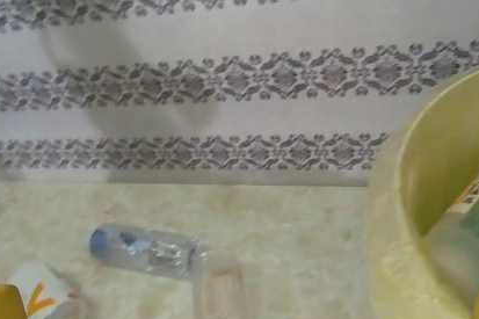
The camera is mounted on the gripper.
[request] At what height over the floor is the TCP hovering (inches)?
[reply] 17.8
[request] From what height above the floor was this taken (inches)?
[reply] 21.2
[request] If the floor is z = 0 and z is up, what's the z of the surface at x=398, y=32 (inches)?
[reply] 9.9
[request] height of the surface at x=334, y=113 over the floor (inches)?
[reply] 5.5
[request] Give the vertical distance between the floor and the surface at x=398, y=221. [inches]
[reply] 12.1
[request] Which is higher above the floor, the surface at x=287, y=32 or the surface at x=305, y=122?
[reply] surface at x=287, y=32
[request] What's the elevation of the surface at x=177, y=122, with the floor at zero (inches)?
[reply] 5.3
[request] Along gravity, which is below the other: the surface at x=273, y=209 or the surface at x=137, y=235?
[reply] surface at x=273, y=209
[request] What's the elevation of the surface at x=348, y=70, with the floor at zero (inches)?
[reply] 8.1
